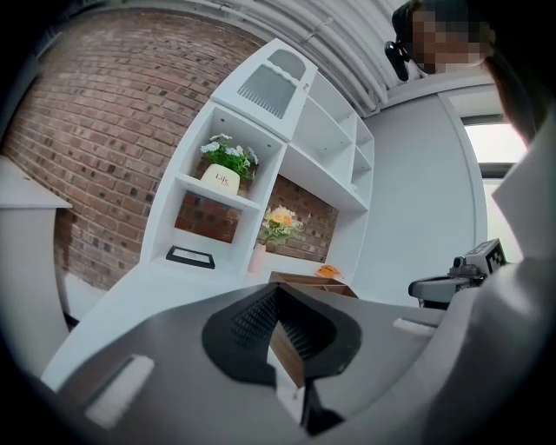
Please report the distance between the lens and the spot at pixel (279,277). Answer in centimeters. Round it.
22 cm.

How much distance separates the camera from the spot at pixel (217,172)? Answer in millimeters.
362 mm.

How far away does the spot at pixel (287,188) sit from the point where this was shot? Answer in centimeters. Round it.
81 cm.

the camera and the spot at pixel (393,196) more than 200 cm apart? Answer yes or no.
No.

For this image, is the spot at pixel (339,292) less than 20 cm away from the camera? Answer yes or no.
No.

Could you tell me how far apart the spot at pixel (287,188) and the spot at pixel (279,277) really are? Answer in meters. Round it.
0.67 m.

